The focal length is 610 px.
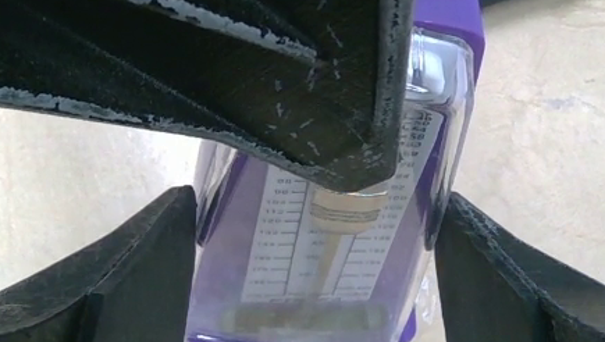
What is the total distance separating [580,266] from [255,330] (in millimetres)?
221

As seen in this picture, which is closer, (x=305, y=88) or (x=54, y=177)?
(x=305, y=88)

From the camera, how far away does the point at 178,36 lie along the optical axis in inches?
2.83

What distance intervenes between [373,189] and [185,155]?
0.20 meters

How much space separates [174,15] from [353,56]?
0.02 m

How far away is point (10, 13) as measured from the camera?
0.07 metres

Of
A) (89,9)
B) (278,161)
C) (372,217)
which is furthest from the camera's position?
(372,217)

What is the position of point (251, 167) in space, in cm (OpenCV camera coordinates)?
(-1.0, -0.1, 11.4)

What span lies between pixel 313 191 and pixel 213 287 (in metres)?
0.04

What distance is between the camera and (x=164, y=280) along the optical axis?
0.11m

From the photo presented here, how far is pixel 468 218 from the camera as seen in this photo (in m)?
0.12

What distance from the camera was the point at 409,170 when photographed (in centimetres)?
11.2

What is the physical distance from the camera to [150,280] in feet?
0.35

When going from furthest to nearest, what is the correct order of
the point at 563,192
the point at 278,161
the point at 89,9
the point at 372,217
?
the point at 563,192 > the point at 372,217 > the point at 278,161 > the point at 89,9

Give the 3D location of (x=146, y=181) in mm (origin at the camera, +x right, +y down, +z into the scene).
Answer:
(-75, 5, 293)

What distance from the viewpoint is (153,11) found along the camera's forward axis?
68 millimetres

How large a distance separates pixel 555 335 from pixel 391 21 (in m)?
0.04

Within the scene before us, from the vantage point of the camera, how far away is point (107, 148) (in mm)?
295

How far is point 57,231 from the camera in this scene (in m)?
0.28

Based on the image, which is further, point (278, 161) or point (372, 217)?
point (372, 217)

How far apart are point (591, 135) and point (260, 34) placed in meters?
0.30

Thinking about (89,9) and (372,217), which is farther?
(372,217)

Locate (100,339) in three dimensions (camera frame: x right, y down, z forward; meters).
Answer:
(-0.027, 0.022, 0.083)
